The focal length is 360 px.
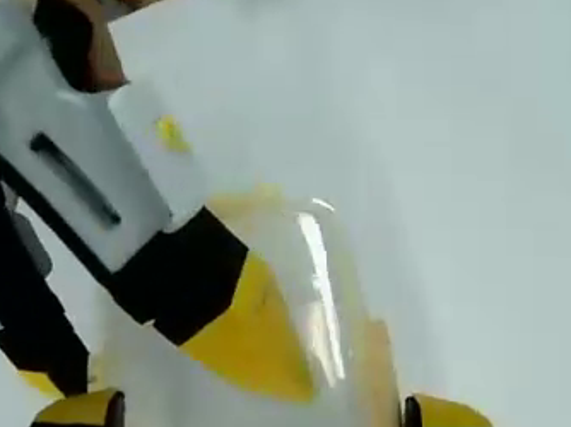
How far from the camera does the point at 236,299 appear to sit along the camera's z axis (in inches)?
3.22

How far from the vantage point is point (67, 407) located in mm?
79

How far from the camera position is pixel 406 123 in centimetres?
25.0

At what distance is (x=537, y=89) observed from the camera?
0.25 metres

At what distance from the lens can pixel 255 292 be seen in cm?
8.5

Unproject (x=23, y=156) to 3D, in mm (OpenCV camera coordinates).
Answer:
(-53, -12, 59)

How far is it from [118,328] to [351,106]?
0.23 metres

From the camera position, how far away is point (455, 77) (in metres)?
0.27

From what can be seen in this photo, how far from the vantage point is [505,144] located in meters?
0.23

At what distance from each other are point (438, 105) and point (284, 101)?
4.84 inches

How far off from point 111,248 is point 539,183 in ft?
0.84

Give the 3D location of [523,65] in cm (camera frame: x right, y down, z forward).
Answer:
(22.7, -14.0, 26.5)

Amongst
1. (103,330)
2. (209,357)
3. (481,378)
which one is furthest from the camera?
(103,330)

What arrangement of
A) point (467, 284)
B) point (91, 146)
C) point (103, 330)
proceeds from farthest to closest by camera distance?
point (103, 330)
point (467, 284)
point (91, 146)

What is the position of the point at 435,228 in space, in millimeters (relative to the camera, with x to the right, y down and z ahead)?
(92, 8, 207)

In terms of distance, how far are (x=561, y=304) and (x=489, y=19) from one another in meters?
0.31

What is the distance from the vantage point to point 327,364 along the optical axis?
18.0 centimetres

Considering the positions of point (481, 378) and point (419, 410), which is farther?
point (481, 378)

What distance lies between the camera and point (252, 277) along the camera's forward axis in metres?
0.09

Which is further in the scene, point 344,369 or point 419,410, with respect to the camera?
point 344,369

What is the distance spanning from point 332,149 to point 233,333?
0.19 m

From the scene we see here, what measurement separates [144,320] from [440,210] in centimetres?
18.9

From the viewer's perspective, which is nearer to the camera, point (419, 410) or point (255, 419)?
point (419, 410)
